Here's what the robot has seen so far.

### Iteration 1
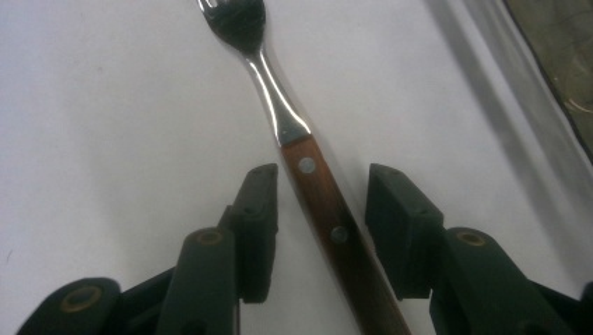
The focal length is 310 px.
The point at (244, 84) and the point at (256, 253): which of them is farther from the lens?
point at (244, 84)
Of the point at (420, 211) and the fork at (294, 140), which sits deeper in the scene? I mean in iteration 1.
fork at (294, 140)

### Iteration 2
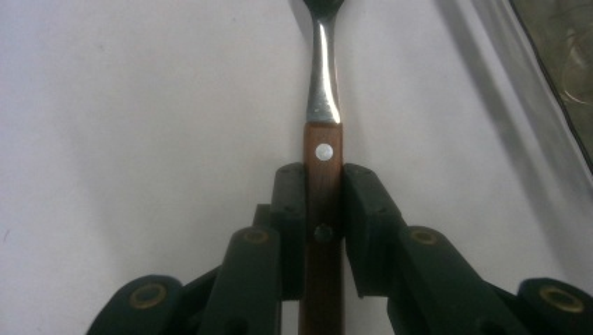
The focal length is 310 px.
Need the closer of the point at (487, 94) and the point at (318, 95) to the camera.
point at (318, 95)
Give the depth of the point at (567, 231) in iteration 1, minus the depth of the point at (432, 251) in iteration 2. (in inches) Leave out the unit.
1.9
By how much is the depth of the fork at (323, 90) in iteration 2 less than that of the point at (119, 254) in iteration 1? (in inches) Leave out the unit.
1.2

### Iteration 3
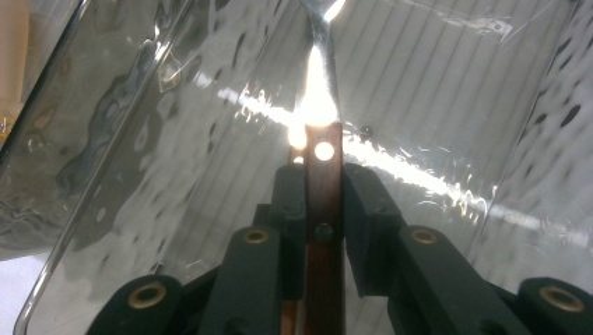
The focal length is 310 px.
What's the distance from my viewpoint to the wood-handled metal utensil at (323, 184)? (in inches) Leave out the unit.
3.3

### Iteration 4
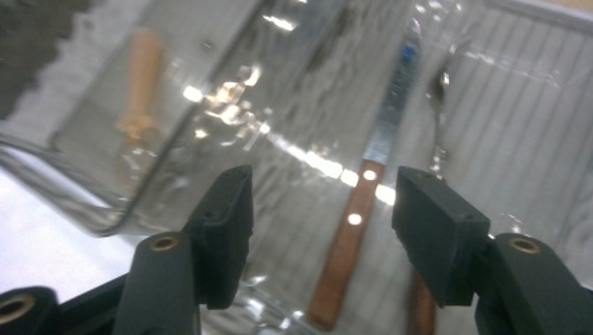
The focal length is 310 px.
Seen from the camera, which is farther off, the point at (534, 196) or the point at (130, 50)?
point at (130, 50)
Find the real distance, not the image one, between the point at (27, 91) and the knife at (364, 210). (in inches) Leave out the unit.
11.3
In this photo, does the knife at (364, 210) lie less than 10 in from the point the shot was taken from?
yes
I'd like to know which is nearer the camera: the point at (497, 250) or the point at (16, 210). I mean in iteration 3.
point at (16, 210)
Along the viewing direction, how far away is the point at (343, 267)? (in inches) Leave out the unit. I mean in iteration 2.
3.5
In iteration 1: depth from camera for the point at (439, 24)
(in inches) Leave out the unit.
4.6
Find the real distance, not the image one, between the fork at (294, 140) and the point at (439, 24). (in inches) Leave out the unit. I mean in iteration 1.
2.8
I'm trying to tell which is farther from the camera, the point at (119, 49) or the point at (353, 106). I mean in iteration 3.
point at (353, 106)
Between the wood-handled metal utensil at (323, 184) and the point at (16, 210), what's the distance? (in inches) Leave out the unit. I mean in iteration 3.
4.8
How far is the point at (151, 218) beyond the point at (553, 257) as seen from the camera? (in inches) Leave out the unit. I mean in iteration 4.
3.3
